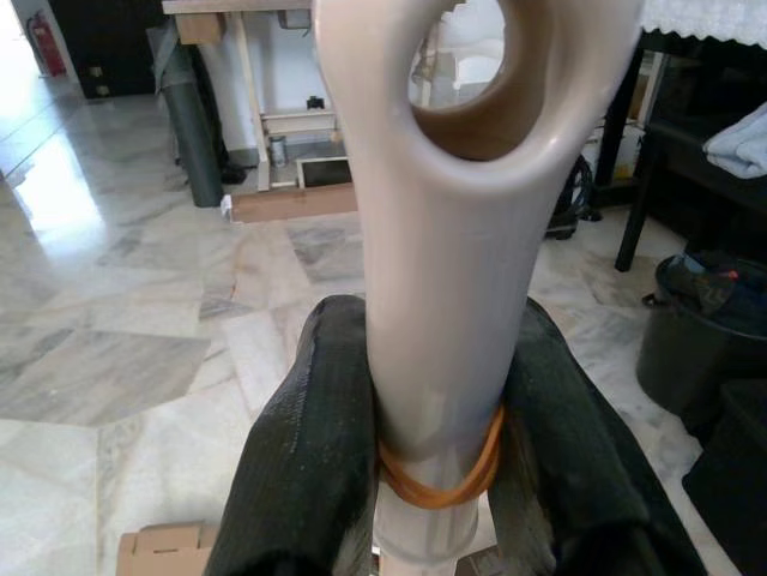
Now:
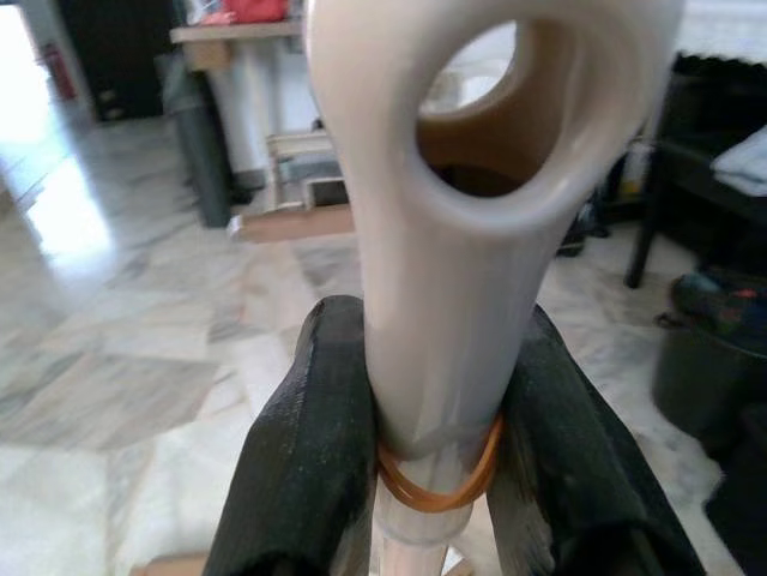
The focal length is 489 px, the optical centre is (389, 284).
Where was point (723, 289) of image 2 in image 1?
[708, 271]
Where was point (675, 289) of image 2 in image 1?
[661, 271]
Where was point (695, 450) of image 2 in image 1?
[676, 427]
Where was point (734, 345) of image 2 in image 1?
[717, 324]
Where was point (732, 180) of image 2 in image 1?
[724, 162]
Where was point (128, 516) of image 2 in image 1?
[119, 487]
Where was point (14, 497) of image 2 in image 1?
[5, 468]
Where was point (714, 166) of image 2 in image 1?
[706, 148]
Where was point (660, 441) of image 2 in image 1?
[643, 418]
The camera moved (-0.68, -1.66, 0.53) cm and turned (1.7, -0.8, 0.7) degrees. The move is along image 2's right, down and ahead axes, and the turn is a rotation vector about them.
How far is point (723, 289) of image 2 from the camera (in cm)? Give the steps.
Match in image 1: (708, 271)
Lens distortion: small
Without the rotation = (708, 271) rotated by (-1.7, 0.8, -0.7) degrees = (718, 281)
Disparity in y = 281 - 289 = -8 px, too small to triangulate
Estimated depth ~ 100.3 cm
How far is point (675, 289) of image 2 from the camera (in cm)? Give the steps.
Match in image 1: (661, 271)
Lens distortion: small
Without the rotation = (661, 271) rotated by (-1.7, 0.8, -0.7) degrees = (670, 282)
Disparity in y = 282 - 289 = -7 px, too small to triangulate
Estimated depth ~ 102.1 cm
